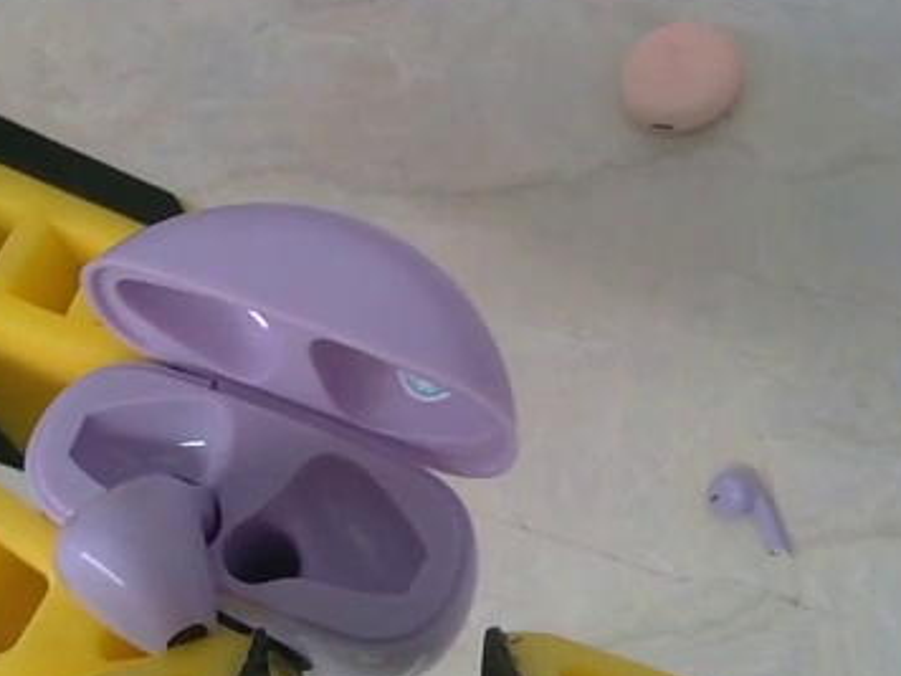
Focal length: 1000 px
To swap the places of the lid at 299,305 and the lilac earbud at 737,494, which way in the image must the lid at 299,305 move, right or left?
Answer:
Right
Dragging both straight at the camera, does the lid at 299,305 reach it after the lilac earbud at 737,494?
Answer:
No
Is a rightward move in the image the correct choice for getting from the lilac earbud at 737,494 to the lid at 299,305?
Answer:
No
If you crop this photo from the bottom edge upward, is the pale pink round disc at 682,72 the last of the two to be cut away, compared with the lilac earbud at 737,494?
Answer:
Yes
